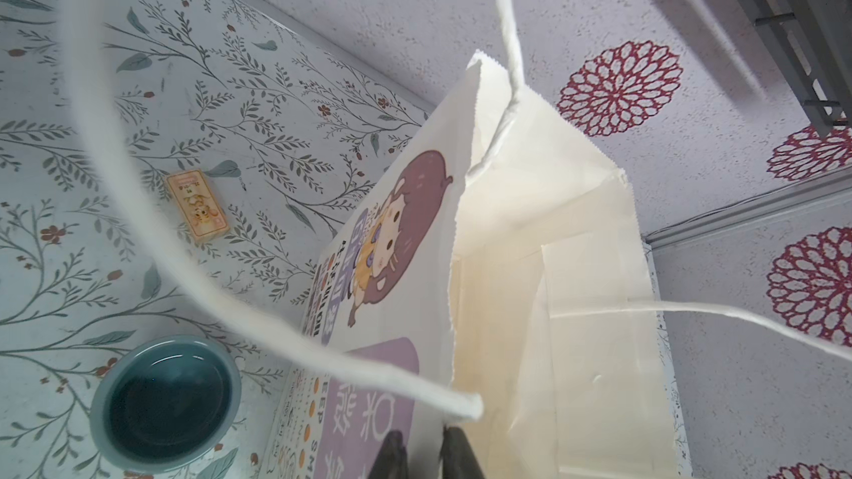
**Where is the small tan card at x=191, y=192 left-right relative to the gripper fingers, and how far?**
20.8 centimeters to the left.

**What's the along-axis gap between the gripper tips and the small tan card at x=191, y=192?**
23.4 centimeters.

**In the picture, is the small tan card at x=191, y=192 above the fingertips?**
Yes.

